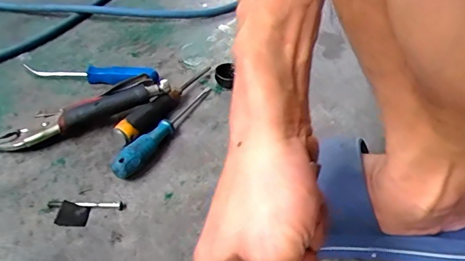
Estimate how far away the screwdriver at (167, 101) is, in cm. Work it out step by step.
Edges: (113, 131), (211, 68)
Physical span across the view ~ 15.6 cm
Span in pixels = sqrt((211 - 113)**2 + (131 - 68)**2) = 117 px
Focal length ~ 410 px
Depth = focal length * physical span / span in pixels = 410 * 15.6 / 117 = 54.7 cm
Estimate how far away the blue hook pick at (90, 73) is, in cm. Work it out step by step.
Edges: (32, 73), (159, 76)
Physical span across the view ~ 18.4 cm
Span in pixels = sqrt((159 - 32)**2 + (76 - 73)**2) = 127 px
Depth = focal length * physical span / span in pixels = 410 * 18.4 / 127 = 59.4 cm
